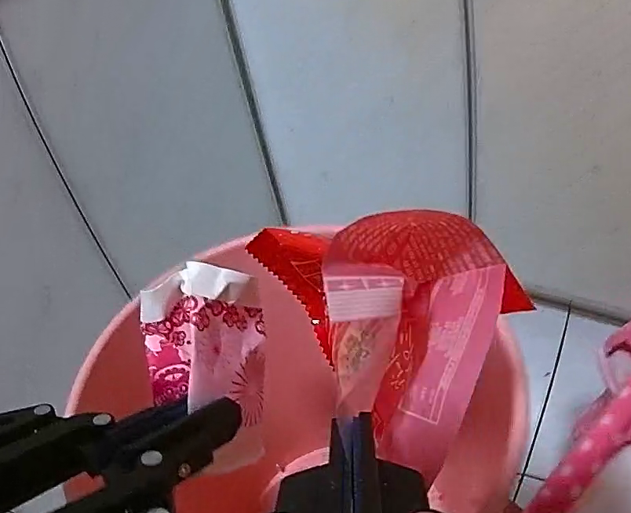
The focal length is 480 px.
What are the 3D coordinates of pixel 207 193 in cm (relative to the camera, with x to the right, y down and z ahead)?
(-17.9, -10.6, 78.4)

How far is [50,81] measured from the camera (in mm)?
493

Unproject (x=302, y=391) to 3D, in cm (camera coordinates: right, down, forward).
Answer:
(-1.0, 9.8, 34.4)

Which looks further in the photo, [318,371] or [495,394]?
[318,371]

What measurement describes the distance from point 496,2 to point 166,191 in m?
0.528

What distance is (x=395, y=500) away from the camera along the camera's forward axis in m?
0.087

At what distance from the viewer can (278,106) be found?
799 millimetres

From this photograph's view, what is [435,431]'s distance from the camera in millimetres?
125

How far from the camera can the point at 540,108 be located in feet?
1.846

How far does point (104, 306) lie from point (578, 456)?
0.615 meters

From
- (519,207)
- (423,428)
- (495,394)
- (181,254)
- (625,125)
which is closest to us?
(423,428)

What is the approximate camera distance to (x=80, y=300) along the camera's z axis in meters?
0.602

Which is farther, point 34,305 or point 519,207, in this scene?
point 519,207

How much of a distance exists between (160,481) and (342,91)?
675 mm

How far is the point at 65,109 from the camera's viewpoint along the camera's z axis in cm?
52.3

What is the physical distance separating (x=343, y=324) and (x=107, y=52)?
1.907 feet

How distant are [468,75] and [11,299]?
2.122 feet

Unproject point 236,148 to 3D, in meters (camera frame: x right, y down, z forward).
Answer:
(-0.138, -0.189, 0.824)

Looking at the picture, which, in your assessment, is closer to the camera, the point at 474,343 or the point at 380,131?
the point at 474,343

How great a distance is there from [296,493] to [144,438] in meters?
0.079

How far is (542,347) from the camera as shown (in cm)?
73.2

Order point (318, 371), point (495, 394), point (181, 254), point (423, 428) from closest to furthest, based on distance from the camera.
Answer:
1. point (423, 428)
2. point (495, 394)
3. point (318, 371)
4. point (181, 254)

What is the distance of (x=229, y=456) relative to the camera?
7.14 inches
